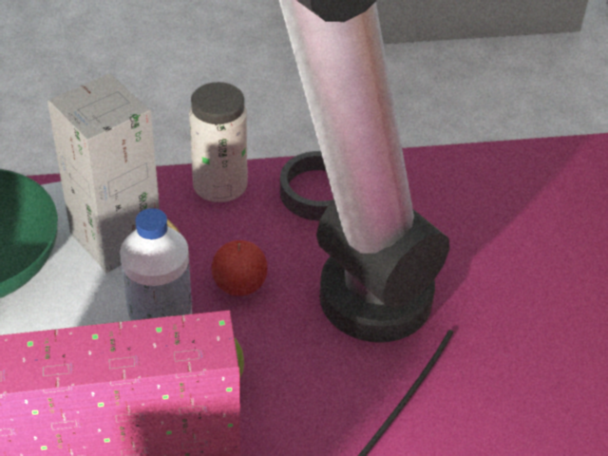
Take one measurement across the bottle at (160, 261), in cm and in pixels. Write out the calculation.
Real size ≈ 6.6 cm
Edge pixels: (121, 266), (188, 259)
Apparent size = √((188 - 121)² + (266 - 259)²) = 67 px
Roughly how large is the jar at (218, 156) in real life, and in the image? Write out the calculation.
Real size ≈ 14.1 cm
Edge pixels: (218, 82), (218, 201)
Apparent size = 201 - 82 = 119 px
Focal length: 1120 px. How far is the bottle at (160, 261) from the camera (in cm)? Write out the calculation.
Distance = focal length × real size / apparent size = 1120 × 6.6 / 67 = 110.3 cm
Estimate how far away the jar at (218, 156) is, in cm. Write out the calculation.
Distance = focal length × real size / apparent size = 1120 × 14.1 / 119 = 132.7 cm
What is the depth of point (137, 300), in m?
1.123
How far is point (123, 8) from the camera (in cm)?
286.0
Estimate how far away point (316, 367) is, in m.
1.146
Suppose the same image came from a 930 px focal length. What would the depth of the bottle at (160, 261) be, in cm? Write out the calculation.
Distance = focal length × real size / apparent size = 930 × 6.6 / 67 = 91.6 cm
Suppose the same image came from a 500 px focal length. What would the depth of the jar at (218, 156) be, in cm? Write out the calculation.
Distance = focal length × real size / apparent size = 500 × 14.1 / 119 = 59.2 cm
